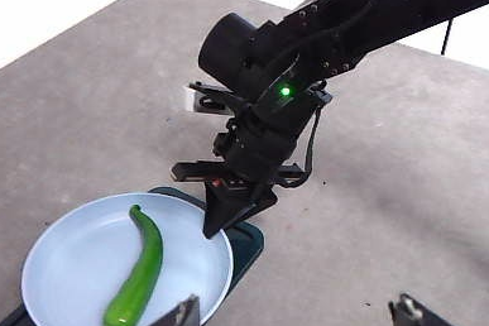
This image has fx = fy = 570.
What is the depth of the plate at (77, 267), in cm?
54.6
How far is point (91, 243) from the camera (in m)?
0.629
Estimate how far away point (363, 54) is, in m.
0.466
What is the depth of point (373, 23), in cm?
44.0
